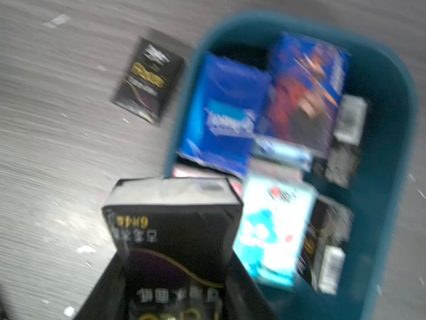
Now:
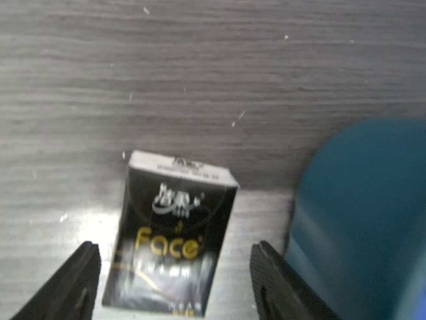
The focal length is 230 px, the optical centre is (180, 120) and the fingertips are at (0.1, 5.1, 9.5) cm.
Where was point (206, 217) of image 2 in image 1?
[170, 69]
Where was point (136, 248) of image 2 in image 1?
[134, 74]
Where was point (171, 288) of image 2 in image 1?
[147, 100]
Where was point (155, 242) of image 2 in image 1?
[144, 73]
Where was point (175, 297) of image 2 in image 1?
[147, 106]
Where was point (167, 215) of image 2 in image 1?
[153, 61]
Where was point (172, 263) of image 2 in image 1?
[150, 87]
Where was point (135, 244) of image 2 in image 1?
[134, 71]
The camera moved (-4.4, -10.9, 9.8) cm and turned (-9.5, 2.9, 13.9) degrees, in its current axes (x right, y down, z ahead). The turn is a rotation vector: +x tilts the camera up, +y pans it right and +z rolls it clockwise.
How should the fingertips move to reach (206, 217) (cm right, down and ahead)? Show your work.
In image 1: (170, 69)
Lens distortion: small
With the camera's turn undone = (170, 69) rotated by (9.5, -2.9, -13.9) degrees = (140, 33)
Parallax in y = 33 − 217 = -184 px
Pixels from centre = 33 − 120 = -87 px
Depth = (focal length × move down − pixels from centre × move ahead) / parallax = (230 × (-10.9) − (-87) × 9.8) / (-184) = (-2507 − (-852.6)) / (-184) = -1654.4 / (-184) = 9.0 cm
Right of the camera ≈ 1.0 cm
Down from the camera ≈ 3.6 cm
Offset = (right, down, depth) − fingertips = (1.0, 3.6, 9.0) − (0.1, 5.1, 9.5) = (0.9, -1.5, -0.5) cm
Between the fingers? maybe
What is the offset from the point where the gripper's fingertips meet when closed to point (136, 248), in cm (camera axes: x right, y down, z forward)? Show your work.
In image 1: (134, 74)
Lens distortion: small
With the camera's turn undone = (134, 74) rotated by (9.5, -2.9, -13.9) degrees = (104, 47)
Parallax in y = 47 − 248 = -201 px
Pixels from centre = 47 − 120 = -73 px
Depth = (focal length × move down − pixels from centre × move ahead) / parallax = (230 × (-10.9) − (-73) × 9.8) / (-201) = (-2507 − (-715.4)) / (-201) = -1791.6 / (-201) = 8.9 cm
Right of the camera ≈ -1.7 cm
Down from the camera ≈ 4.7 cm
Offset = (right, down, depth) − fingertips = (-1.7, 4.7, 8.9) − (0.1, 5.1, 9.5) = (-1.8, -0.4, -0.6) cm
Between the fingers? yes
